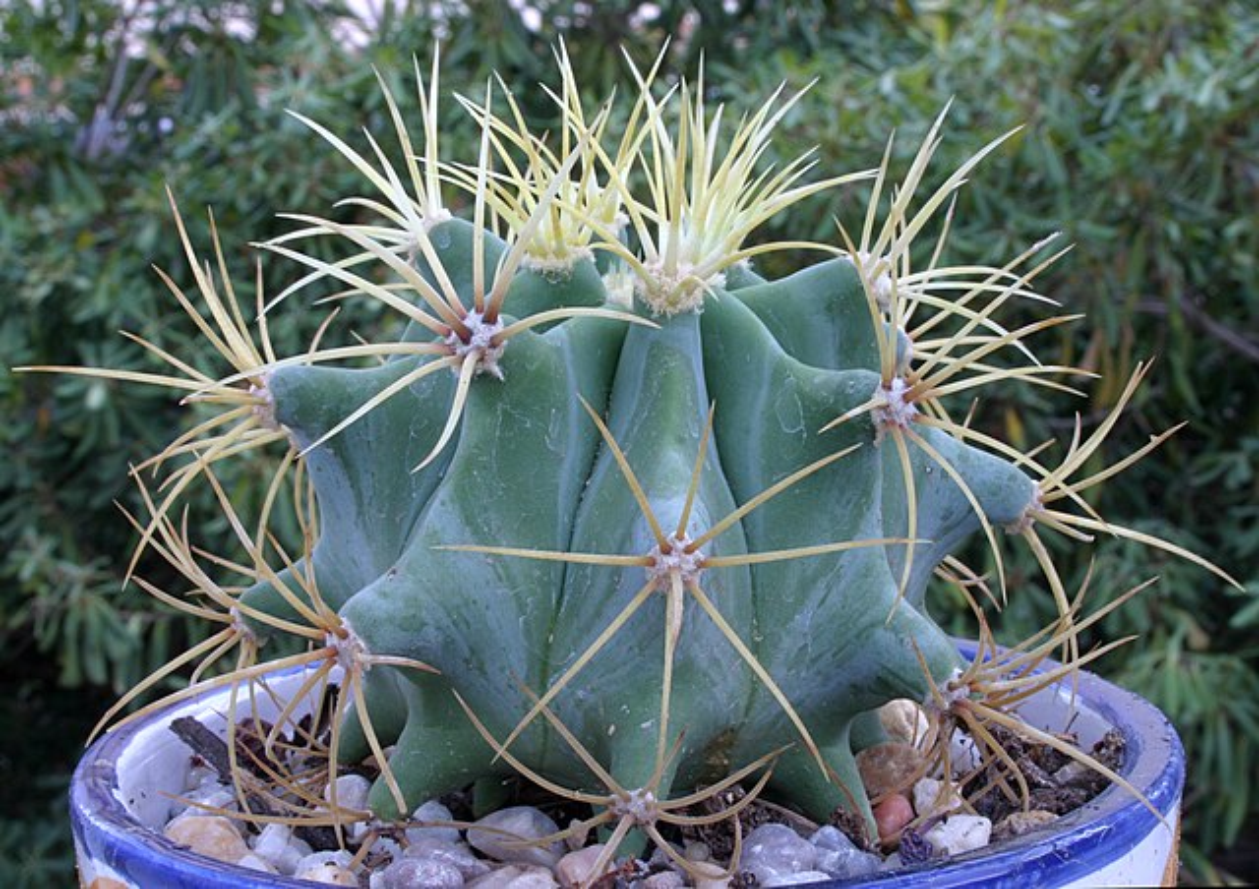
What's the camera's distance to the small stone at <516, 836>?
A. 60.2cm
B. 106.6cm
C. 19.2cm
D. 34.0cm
D
